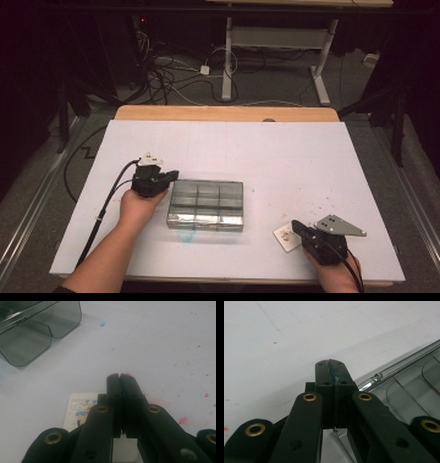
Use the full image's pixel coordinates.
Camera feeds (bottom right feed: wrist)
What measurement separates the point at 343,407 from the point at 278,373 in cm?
8.6

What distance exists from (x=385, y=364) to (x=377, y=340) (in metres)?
0.037

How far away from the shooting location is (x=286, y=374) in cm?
14.6

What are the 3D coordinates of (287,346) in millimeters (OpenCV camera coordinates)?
(-47, -38, 165)

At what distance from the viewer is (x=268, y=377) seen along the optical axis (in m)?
0.141

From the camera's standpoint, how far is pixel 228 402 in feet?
0.395

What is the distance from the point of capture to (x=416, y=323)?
0.243 metres

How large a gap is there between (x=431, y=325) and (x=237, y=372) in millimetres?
272

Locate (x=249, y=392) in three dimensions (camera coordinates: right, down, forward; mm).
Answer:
(-70, 9, 129)

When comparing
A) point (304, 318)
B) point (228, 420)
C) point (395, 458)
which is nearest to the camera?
point (395, 458)

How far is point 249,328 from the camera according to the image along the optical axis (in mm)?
166

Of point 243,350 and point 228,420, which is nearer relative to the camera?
point 228,420

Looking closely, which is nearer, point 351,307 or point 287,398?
point 287,398

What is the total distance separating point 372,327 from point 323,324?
66mm

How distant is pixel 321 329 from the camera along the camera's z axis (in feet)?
0.625

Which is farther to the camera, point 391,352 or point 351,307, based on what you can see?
point 351,307

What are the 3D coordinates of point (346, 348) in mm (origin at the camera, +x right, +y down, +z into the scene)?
(16, -38, 183)

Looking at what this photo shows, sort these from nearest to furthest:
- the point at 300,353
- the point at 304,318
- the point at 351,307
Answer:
the point at 300,353, the point at 304,318, the point at 351,307

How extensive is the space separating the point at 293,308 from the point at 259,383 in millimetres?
116

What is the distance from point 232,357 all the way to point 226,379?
25mm

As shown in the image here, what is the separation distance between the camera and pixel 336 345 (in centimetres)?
18.1

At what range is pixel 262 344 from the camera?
0.159 m

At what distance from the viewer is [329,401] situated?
8.5 cm
